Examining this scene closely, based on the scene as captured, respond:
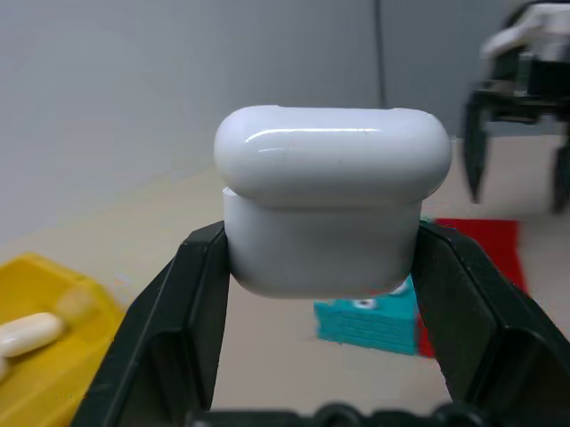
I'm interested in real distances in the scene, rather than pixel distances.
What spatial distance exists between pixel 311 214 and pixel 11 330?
329 mm

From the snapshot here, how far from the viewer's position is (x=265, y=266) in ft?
0.283

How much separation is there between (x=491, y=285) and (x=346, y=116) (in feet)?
0.143

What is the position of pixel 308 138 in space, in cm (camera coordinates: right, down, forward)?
(0.5, -1.6, 7.1)

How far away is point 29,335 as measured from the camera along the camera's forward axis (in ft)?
0.944

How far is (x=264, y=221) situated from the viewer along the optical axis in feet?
0.264

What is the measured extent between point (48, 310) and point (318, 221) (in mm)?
339

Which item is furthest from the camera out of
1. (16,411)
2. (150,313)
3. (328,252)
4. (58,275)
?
(58,275)

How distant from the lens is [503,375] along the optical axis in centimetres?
6.2

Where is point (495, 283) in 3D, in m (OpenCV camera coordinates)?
(0.040, 0.013, 0.065)

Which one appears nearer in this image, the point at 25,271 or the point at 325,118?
the point at 325,118

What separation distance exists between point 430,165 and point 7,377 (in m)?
0.348

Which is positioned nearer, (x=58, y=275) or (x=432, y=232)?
(x=432, y=232)

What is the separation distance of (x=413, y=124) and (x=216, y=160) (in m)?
0.042

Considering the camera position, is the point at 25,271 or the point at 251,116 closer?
the point at 251,116

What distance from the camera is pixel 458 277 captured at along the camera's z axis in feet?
0.226

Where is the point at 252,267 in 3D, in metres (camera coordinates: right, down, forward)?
(-0.008, 0.013, 0.087)

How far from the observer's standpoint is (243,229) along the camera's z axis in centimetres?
8.3

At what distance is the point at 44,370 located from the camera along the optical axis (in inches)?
10.84

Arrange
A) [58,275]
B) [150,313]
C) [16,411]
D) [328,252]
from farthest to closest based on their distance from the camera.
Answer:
[58,275], [16,411], [328,252], [150,313]

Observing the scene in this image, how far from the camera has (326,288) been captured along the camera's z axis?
3.50 inches

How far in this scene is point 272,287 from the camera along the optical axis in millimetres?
89

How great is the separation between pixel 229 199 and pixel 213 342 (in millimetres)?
32
